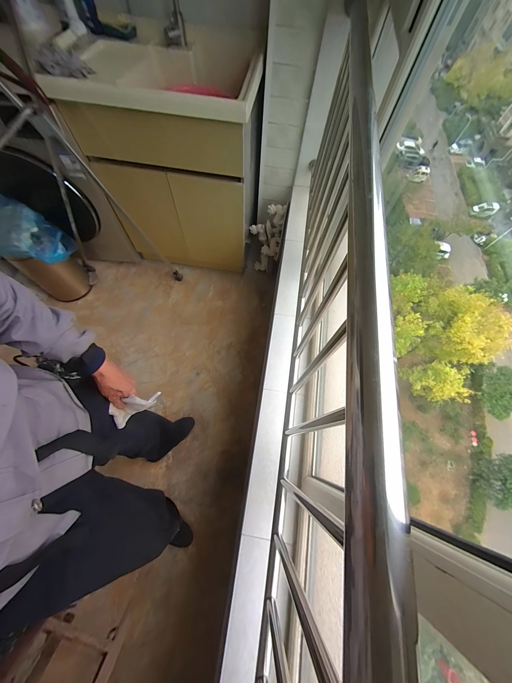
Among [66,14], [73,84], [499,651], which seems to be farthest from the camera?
[66,14]

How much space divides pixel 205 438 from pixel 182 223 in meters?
1.160

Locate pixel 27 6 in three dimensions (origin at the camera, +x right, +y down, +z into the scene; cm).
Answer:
(-86.4, -126.6, 88.5)

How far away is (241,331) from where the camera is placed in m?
1.405

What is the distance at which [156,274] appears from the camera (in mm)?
1506

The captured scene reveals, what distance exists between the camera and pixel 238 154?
0.921 metres

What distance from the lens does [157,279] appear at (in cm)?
150.9

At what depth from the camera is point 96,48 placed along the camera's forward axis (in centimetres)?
99.0

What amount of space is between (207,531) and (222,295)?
4.009 feet

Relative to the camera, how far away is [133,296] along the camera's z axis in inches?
58.16

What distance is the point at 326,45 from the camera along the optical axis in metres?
0.917

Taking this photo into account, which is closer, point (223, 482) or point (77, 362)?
point (77, 362)

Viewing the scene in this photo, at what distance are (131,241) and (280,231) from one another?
0.906 m

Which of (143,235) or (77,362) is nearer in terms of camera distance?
(77,362)

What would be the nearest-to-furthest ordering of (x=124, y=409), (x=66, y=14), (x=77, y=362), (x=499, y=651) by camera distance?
1. (x=499, y=651)
2. (x=77, y=362)
3. (x=124, y=409)
4. (x=66, y=14)

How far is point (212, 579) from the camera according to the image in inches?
37.26

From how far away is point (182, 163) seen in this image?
102.8 cm

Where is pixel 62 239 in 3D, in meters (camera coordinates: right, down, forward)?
(-0.994, -0.525, 1.202)

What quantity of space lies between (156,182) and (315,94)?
81.6cm

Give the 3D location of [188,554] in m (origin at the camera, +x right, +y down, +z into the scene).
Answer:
(-0.283, 0.893, 0.981)

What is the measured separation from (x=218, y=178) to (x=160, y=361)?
947mm

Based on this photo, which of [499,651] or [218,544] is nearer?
[499,651]

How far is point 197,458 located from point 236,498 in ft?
0.830
